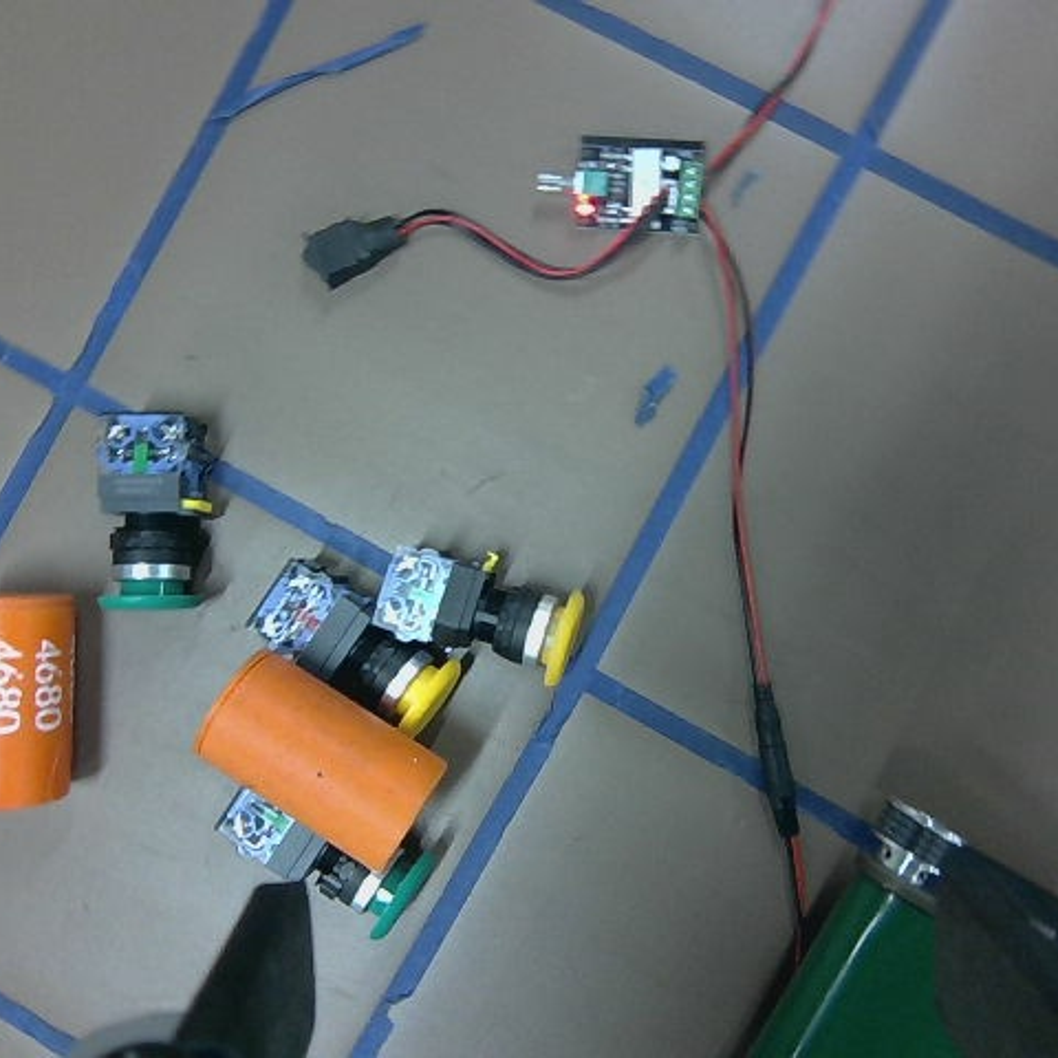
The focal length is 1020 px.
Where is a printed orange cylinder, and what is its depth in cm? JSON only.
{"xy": [7, 644], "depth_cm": 38.3}
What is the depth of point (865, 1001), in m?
0.34
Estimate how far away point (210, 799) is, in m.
0.42
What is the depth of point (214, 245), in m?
0.43
